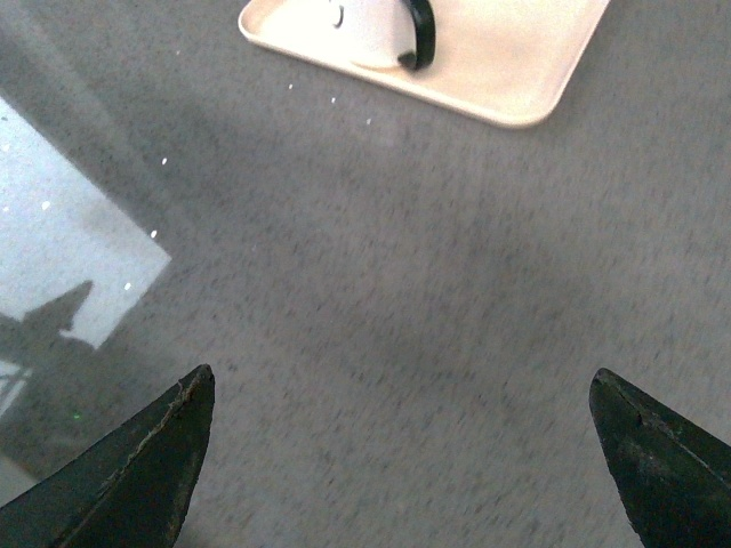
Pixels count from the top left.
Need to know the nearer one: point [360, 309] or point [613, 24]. point [360, 309]
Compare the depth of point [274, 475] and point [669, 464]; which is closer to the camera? point [669, 464]
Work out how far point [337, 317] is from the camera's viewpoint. 11.8 inches
